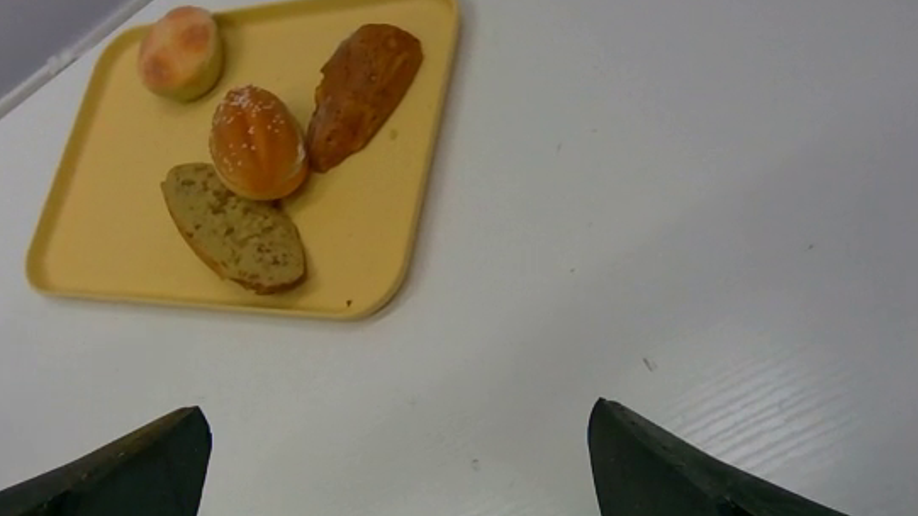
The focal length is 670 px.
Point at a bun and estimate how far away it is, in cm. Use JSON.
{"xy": [257, 143], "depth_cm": 36.8}
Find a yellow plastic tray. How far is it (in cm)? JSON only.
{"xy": [106, 241], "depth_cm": 46.2}
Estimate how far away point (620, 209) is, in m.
0.32
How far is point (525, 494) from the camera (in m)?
0.30
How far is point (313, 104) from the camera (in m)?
0.42
